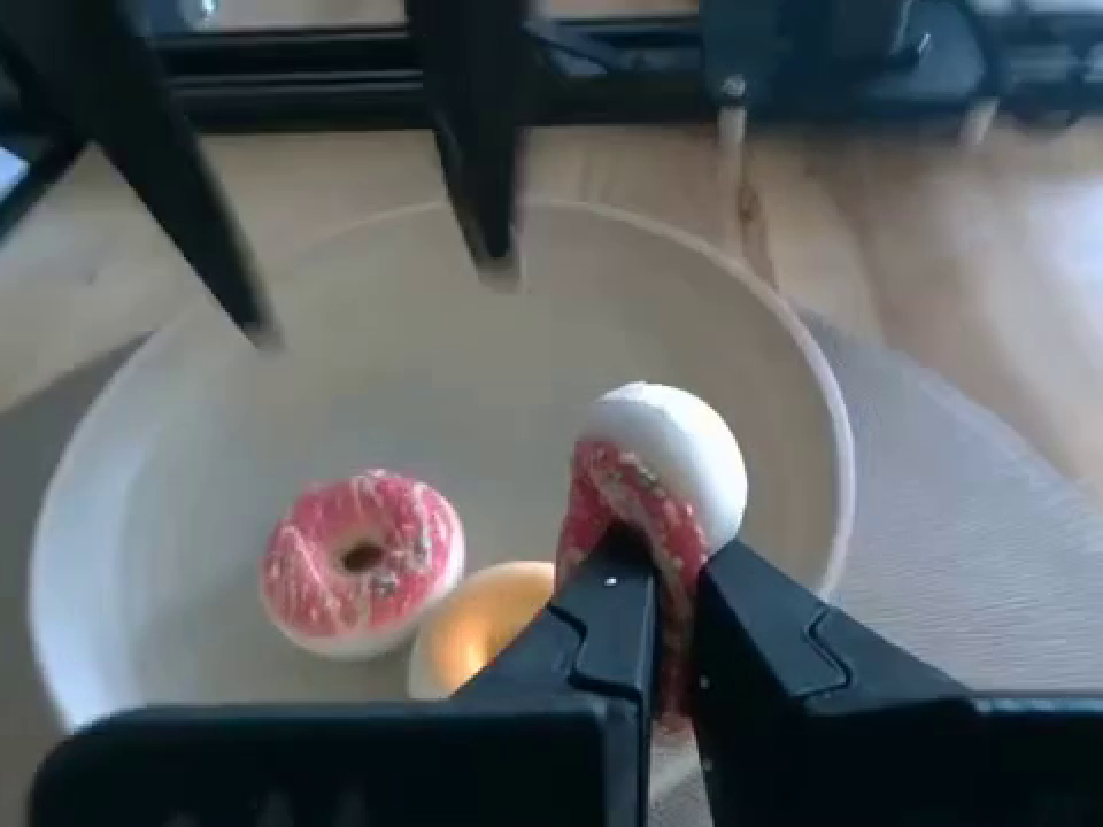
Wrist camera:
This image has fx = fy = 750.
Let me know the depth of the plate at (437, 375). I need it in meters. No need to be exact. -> Approximately 0.25 m.
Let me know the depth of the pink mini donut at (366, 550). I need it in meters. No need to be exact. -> Approximately 0.19 m.
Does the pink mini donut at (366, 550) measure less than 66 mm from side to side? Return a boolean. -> true
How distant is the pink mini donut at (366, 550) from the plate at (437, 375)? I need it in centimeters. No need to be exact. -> ~7 cm
